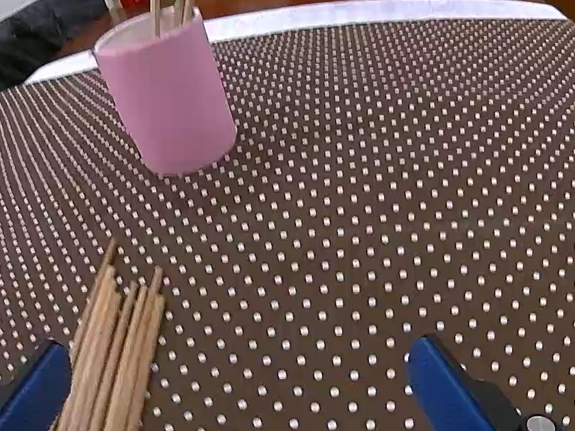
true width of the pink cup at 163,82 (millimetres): 80
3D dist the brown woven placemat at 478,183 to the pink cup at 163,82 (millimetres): 218
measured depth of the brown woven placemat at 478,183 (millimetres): 241
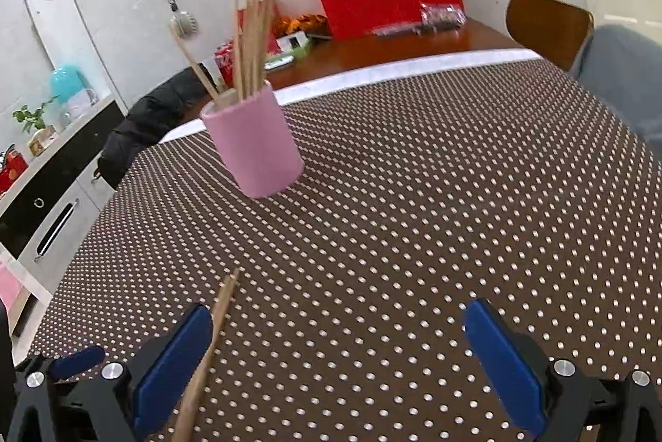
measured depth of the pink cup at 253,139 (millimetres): 305
